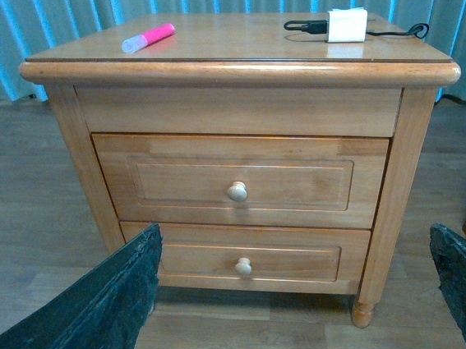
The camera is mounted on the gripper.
Prompt: Give the along-axis distance from the fingertip plane to the white charger block. Measure in centimetres. Leave out the unit.
Response: 34.7

